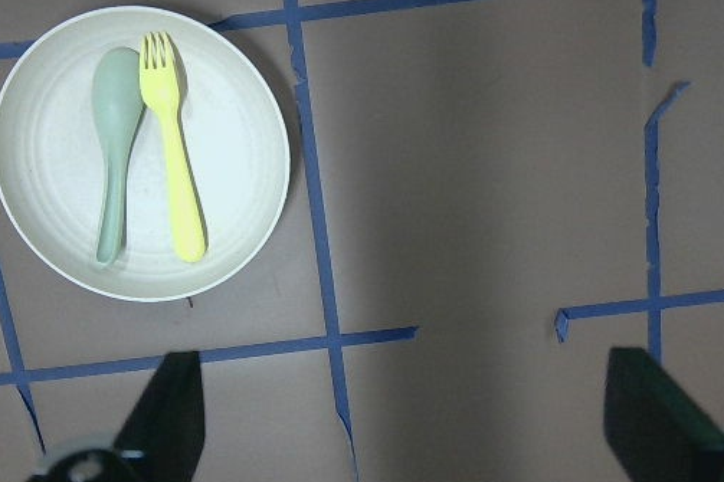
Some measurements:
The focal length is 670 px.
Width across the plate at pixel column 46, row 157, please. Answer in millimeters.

198 millimeters

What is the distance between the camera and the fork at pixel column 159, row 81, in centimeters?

44.7 centimeters

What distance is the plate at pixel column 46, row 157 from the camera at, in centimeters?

47.0 centimeters

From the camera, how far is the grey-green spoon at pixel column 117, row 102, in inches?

17.8 inches

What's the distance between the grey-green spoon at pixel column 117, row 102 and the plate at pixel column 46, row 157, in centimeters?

6.8 centimeters

